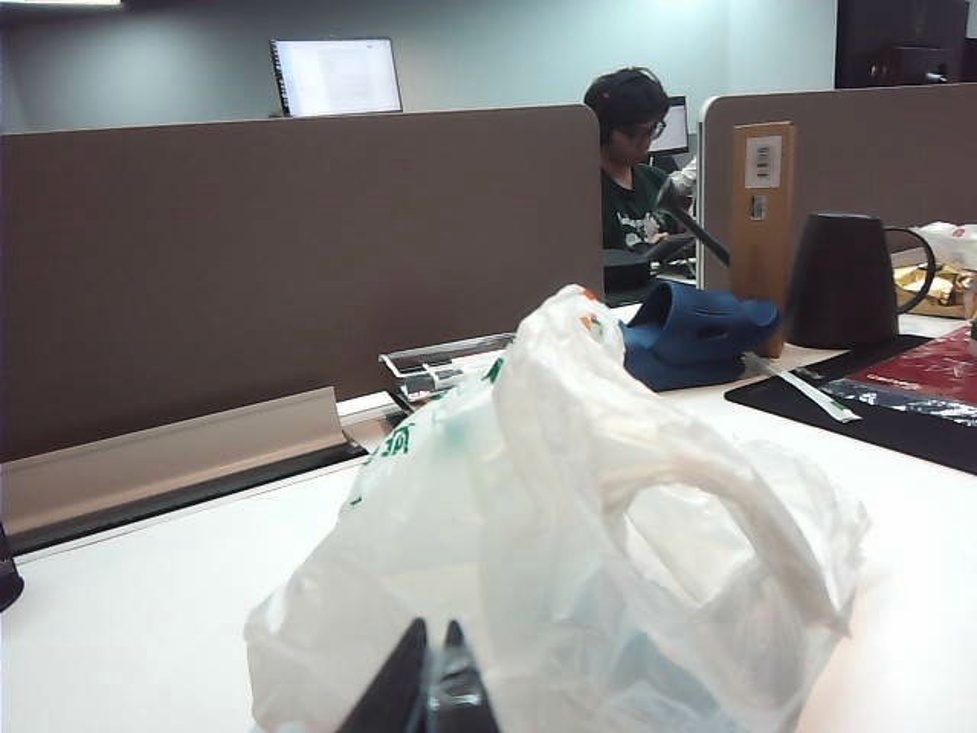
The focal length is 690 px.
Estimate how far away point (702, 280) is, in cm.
111.4
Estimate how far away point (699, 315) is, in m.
0.814
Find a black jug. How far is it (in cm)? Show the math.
Pixel: (843, 286)
Opposite edges: (850, 347), (874, 218)
Span in pixels = sqrt((874 - 850)**2 + (347 - 218)**2) = 131 px
Physical span ~ 16.9 cm
Distance from the camera = focal length * physical span / span in pixels = 690 * 16.9 / 131 = 89.0 cm
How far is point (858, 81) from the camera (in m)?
1.477
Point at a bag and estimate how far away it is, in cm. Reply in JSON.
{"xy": [541, 538], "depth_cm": 29.7}
